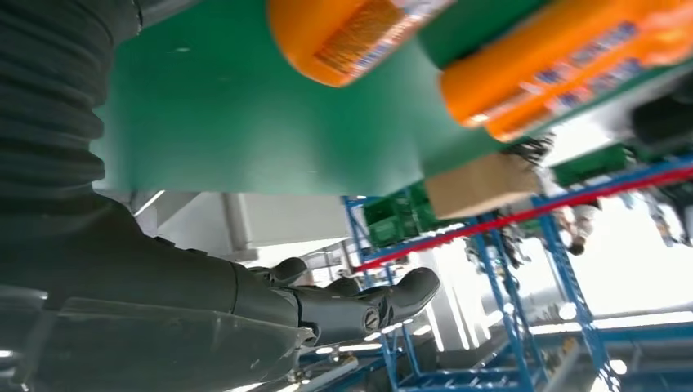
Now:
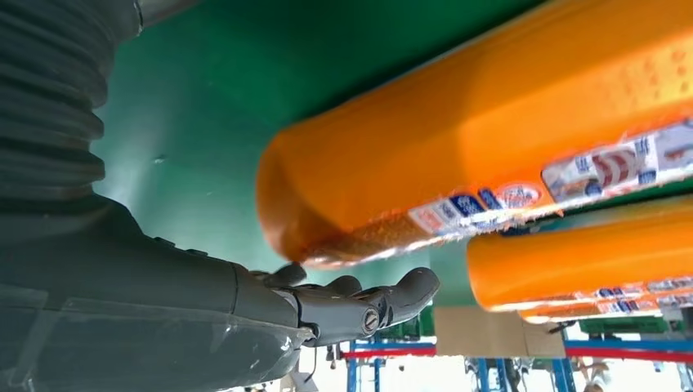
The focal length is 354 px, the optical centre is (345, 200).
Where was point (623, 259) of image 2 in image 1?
[549, 40]
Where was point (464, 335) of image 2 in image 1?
[455, 192]
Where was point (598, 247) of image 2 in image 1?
[532, 38]
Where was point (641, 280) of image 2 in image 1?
[564, 54]
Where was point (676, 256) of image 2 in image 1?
[584, 25]
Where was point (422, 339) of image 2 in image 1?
[421, 235]
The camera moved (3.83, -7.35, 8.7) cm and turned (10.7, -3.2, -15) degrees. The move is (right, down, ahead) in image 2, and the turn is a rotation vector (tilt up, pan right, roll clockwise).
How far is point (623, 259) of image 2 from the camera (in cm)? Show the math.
Same point in image 1: (549, 40)
Lens distortion: small
Corrected for the turn = (549, 40) rotated by (-10.7, 3.2, 15) degrees = (591, 168)
Disparity in y = 168 − 259 = -91 px
Pixels from centre = 168 − 200 = -32 px
Depth = (focal length × move down − pixels from centre × move ahead) / disparity = (354 × (-7.35) − (-32) × 8.7) / (-91) = (-2601.9 − (-278.4)) / (-91) = -2323.5 / (-91) = 25.5 cm
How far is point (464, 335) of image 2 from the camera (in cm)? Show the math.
Same point in image 1: (455, 192)
Lens distortion: small
Corrected for the turn = (455, 192) rotated by (-10.7, 3.2, 15) degrees = (469, 291)
Disparity in y = 291 − 335 = -44 px
Pixels from centre = 291 − 200 = 91 px
Depth = (focal length × move down − pixels from centre × move ahead) / disparity = (354 × (-7.35) − 91 × 8.7) / (-44) = (-2601.9 − 791.7) / (-44) = -3393.6 / (-44) = 77.1 cm
